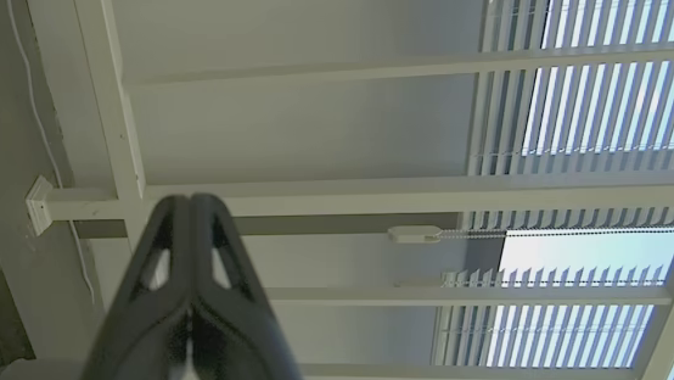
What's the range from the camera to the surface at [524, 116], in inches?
About 40.1 in.
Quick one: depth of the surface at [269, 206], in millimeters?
I'd estimate 909 mm.
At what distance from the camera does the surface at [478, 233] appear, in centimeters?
113.1 cm from the camera.
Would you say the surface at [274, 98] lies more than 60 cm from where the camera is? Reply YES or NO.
YES
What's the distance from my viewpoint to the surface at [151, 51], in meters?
Close to 1.007 m.
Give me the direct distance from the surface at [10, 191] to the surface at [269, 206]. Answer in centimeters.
About 39.3 cm apart.
